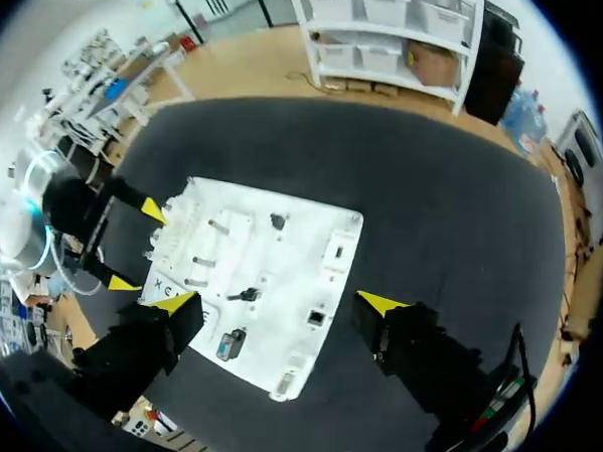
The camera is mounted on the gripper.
So how far away from us is the point at x=298, y=64 in this picture?
Answer:
roughly 147.2 centimeters
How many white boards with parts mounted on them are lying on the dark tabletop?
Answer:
There is one white board on the tabletop.
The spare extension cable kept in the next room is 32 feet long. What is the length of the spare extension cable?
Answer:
The spare extension cable is 32 feet long.
am i right that the point at x=115, y=133 is further from camera than the whole board at x=279, y=259
Answer:
yes
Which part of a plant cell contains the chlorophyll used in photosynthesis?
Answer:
The chloroplast
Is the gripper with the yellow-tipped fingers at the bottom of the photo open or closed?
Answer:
The gripper is open, with a wide gap between its fingers.
Tell me the distance from the viewpoint to the point at x=308, y=130.
Answer:
roughly 32.4 centimeters
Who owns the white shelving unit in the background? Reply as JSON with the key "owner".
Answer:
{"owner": "cannot tell from the photo"}
